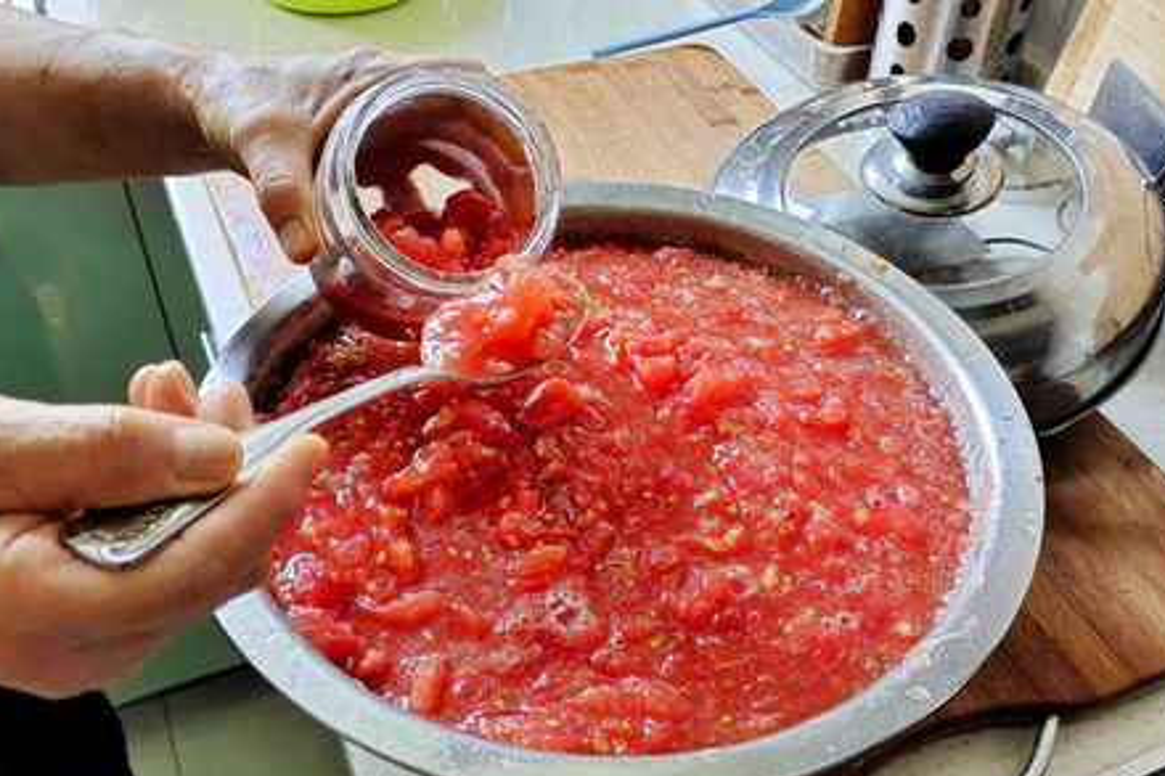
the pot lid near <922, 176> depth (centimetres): 72.8
